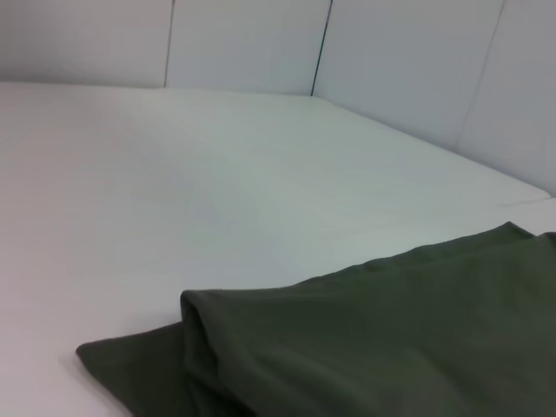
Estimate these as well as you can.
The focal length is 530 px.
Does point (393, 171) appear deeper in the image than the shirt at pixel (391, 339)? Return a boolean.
True
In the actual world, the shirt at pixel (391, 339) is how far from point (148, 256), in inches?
7.6in.
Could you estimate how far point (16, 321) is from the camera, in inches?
12.4in.
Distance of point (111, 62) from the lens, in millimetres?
909mm.
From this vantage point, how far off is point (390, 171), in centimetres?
78.2cm.
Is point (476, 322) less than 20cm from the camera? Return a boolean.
False
